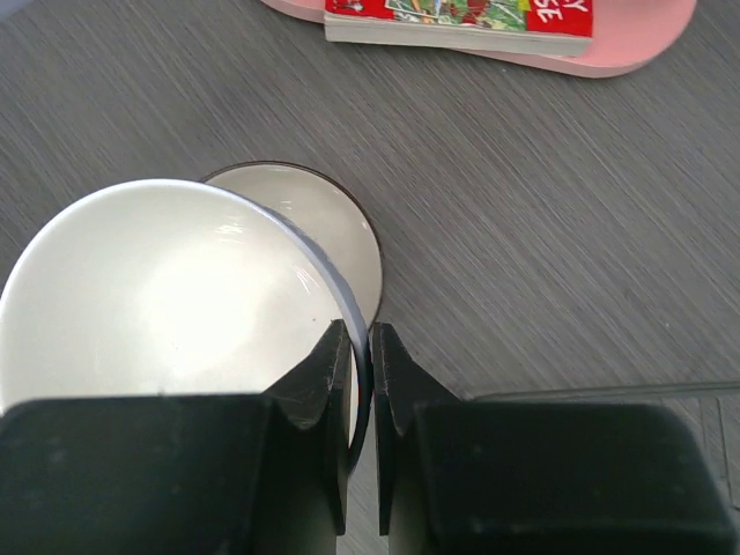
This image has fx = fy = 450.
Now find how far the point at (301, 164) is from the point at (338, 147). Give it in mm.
32 mm
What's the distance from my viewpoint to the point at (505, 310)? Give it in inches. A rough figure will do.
14 in
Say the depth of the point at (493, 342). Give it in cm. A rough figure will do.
35 cm
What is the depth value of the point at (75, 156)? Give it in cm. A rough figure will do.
34 cm
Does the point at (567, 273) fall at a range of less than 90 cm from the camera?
yes
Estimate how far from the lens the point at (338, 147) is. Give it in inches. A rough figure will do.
14 in
